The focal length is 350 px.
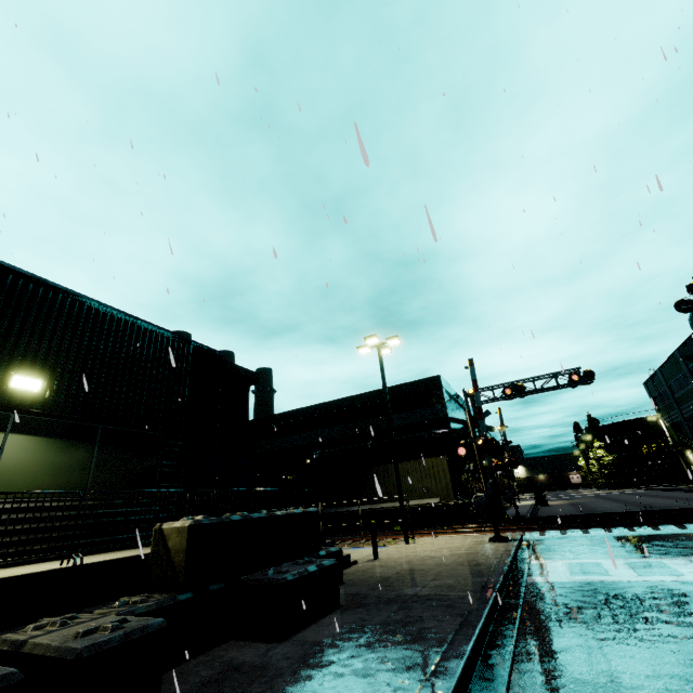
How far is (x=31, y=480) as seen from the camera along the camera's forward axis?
621 cm

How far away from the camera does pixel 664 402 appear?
163ft

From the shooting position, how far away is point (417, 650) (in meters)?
4.59

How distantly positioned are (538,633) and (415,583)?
3.35 m

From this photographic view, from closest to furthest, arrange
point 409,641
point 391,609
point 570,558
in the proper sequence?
point 409,641 < point 391,609 < point 570,558

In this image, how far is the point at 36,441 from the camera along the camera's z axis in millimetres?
6418

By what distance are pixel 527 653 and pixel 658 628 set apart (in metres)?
2.17

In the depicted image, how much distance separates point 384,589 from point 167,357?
308 inches

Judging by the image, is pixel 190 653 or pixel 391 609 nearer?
pixel 190 653

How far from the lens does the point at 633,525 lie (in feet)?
45.7

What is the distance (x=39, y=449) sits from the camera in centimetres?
643

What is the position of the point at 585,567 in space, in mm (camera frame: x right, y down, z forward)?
(6352, 5891, 9219)

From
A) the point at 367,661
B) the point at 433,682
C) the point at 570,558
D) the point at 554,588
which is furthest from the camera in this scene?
the point at 570,558

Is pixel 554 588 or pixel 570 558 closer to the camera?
pixel 554 588

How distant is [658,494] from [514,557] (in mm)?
42329

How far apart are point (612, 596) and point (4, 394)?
11961 millimetres

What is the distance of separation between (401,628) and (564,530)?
518 inches

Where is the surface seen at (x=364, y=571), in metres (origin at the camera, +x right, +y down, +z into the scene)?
(0.53, 6.68, 10.30)

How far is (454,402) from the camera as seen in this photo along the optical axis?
3306 cm

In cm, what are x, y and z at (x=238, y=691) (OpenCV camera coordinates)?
(-124, 396, 398)

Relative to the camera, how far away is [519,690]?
155 inches

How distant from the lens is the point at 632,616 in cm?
570

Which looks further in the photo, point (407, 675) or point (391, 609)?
point (391, 609)
